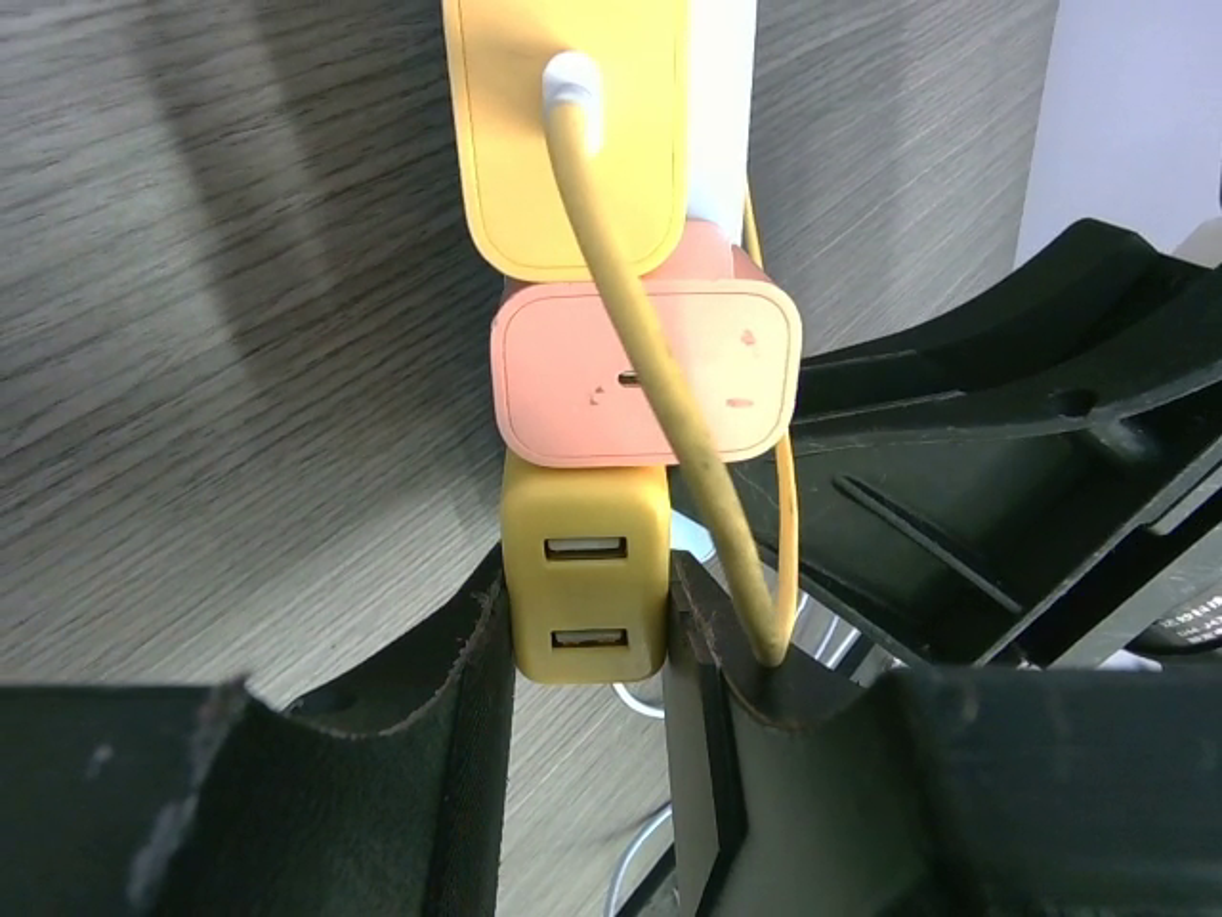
What's the actual width across the yellow plug at (583,530)?

0.025 m

